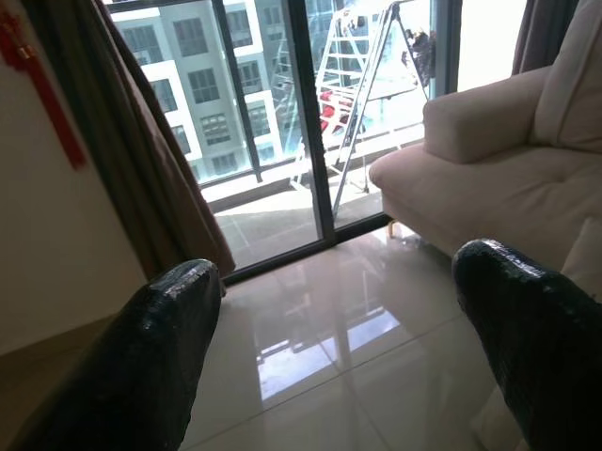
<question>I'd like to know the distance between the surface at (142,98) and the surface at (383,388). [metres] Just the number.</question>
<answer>0.929</answer>
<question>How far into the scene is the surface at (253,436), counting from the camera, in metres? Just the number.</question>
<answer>0.860</answer>
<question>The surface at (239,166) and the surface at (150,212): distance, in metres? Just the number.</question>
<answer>0.343</answer>
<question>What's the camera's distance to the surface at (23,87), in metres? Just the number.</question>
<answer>0.870</answer>
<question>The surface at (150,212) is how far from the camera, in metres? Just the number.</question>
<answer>1.044</answer>
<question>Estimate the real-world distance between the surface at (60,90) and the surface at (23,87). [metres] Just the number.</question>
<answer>0.074</answer>
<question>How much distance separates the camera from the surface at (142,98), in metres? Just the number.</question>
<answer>0.928</answer>
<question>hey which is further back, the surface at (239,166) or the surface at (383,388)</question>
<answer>surface at (239,166)</answer>
